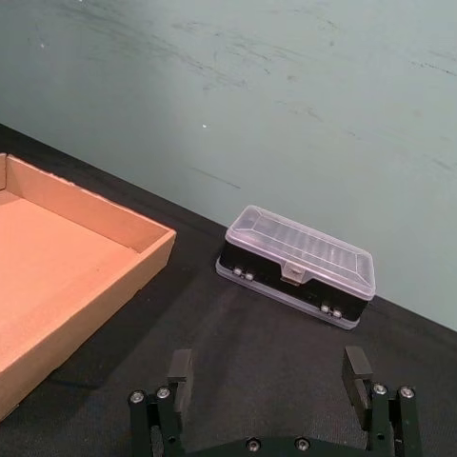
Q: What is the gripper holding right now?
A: Nothing, its jaws are open and empty
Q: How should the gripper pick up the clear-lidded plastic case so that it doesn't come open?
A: Grip its narrow sides and keep it level
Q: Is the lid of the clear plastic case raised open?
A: No, it is shut
